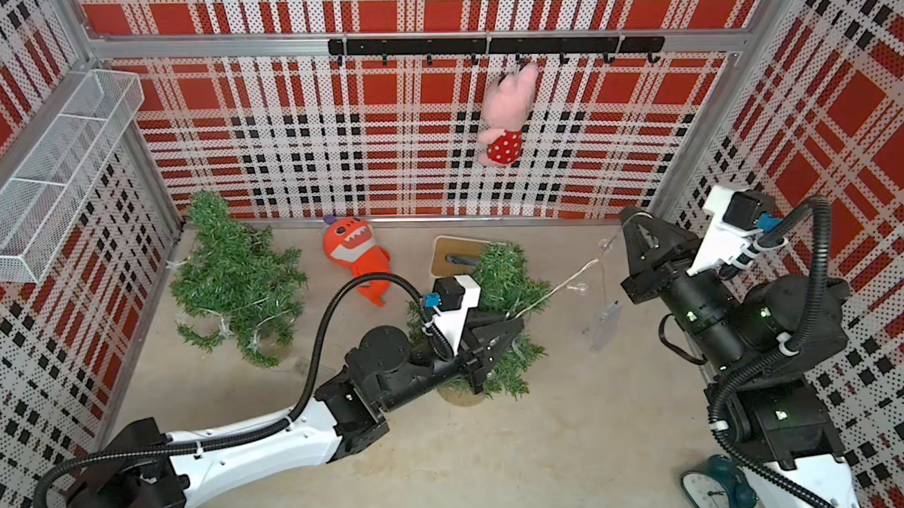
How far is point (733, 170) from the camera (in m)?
0.996
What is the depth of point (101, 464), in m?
0.451
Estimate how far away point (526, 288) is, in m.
0.748
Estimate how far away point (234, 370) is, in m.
0.974
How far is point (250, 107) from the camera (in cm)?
103.9
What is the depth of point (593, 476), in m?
0.850
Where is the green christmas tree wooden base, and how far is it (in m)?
(230, 258), 0.768 m
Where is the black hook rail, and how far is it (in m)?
(606, 45), 0.900 m
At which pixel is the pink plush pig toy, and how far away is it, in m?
(508, 103), 0.925 m
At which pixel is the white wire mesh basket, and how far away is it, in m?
(96, 119), 0.791 m
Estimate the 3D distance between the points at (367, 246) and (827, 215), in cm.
81.2
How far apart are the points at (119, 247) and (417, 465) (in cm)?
74.3
